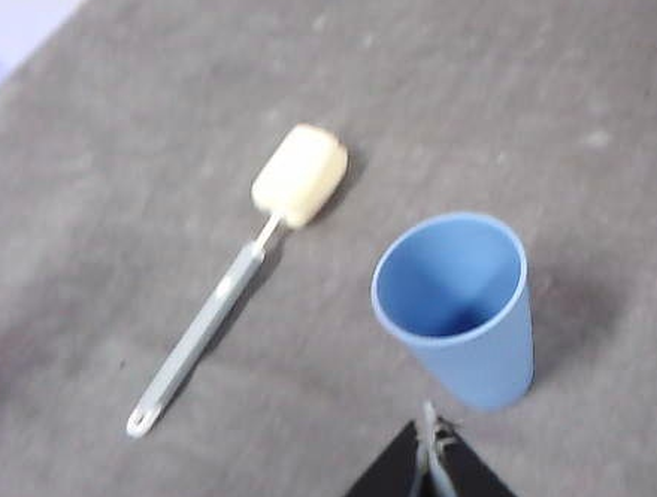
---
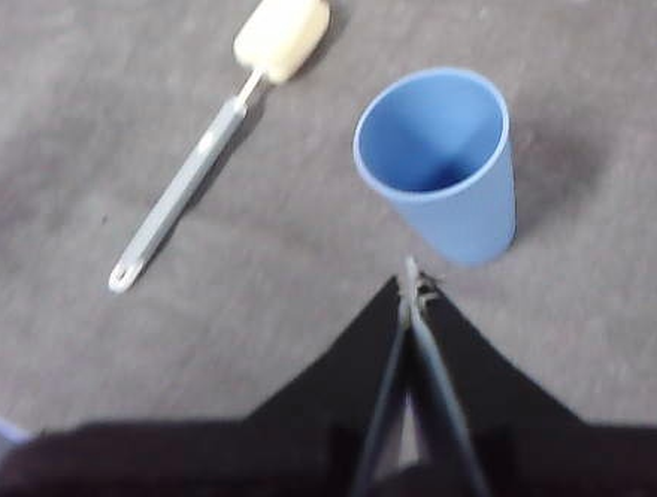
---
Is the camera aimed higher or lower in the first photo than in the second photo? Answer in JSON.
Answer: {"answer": "higher"}
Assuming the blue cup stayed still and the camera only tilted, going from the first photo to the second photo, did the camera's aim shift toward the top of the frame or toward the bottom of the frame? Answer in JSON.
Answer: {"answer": "toward the bottom of the frame"}
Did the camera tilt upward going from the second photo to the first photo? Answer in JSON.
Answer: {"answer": "yes"}
